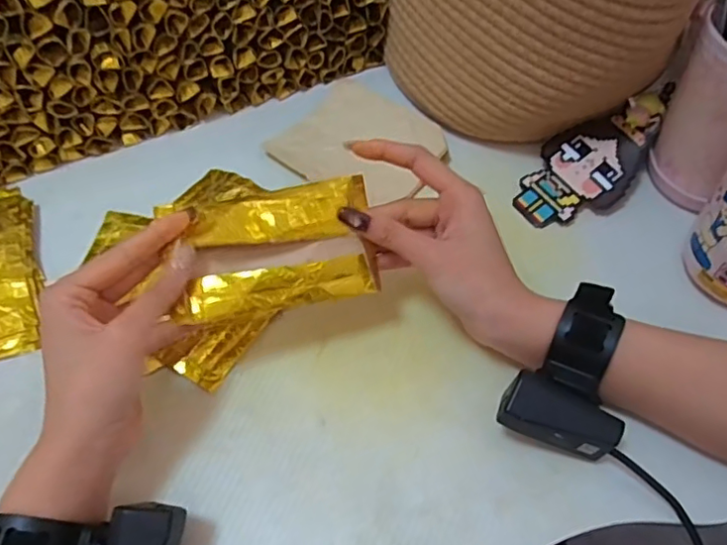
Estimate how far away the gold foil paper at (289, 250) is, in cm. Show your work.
Edges: (174, 311), (377, 272)
True size ≈ 12.6 cm
Size in pixels = √((377 - 174)² + (311 - 272)²) = 207 px
Focal length ≈ 570 px
Distance from the camera = focal length × true size / size in pixels = 570 × 12.6 / 207 = 34.7 cm
